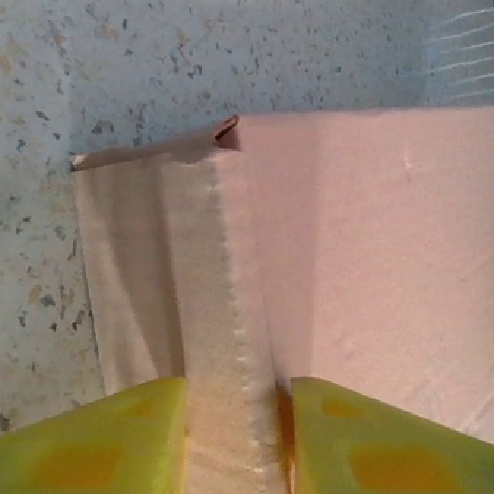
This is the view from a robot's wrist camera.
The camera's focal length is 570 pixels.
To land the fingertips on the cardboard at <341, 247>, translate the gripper 2 cm to the right, 1 cm up and 3 cm forward.
